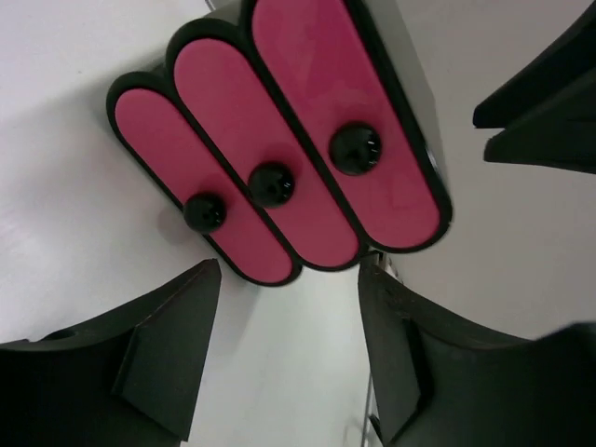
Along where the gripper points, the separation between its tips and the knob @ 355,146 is 7.5 cm.
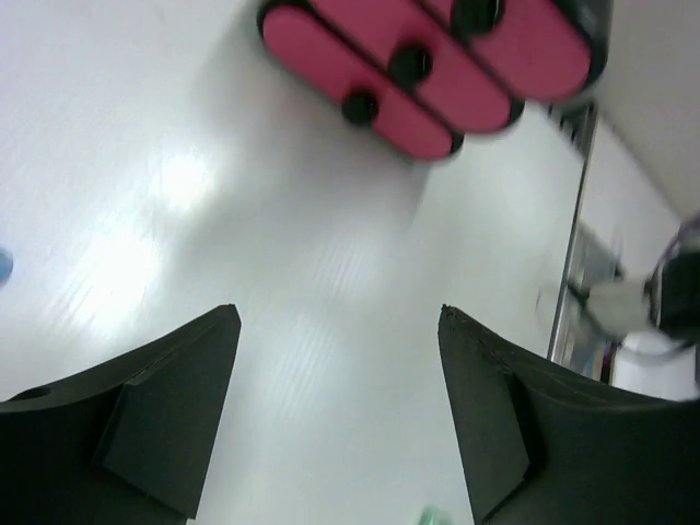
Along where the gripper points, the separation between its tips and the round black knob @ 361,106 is 21.9 cm.
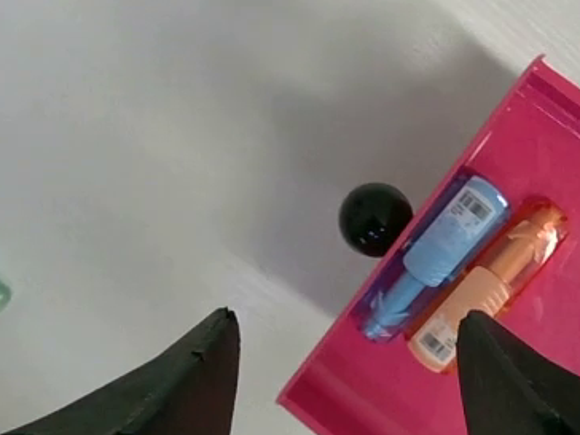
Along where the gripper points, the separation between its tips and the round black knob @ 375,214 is 8.7 cm.
